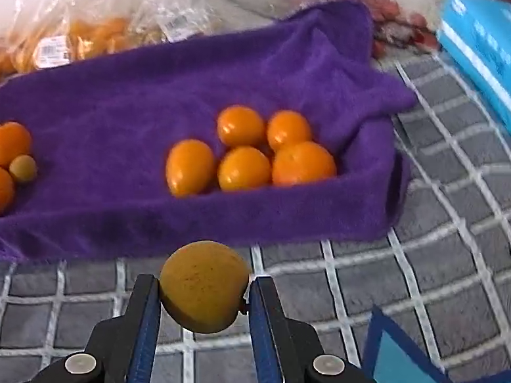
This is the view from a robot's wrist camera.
After turning this image 90 degrees to the right, is the purple towel near [132, 93] in the top or bottom half?

Top

Would it be wrong to say the part of the purple towel near [132, 93] is in the left half of the picture?

No

